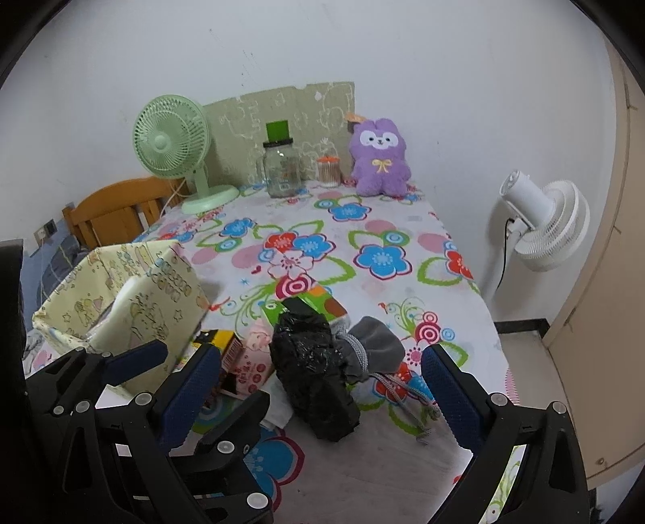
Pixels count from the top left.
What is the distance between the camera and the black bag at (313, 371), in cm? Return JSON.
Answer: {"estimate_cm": 15.8}
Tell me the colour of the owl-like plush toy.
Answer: The owl-like plush toy is purple.
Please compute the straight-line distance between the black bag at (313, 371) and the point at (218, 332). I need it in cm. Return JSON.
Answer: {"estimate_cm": 11.0}
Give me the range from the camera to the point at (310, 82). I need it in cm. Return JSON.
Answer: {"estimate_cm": 50.6}
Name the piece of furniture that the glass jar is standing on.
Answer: The table with the floral tablecloth.
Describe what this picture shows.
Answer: Robot grippers reach towards a table with a floral cloth, which holds a green fan, a glass jar, a purple plush toy, a fabric-lined basket and a pile of small items including a black plastic bag, with a white fan off to the right.
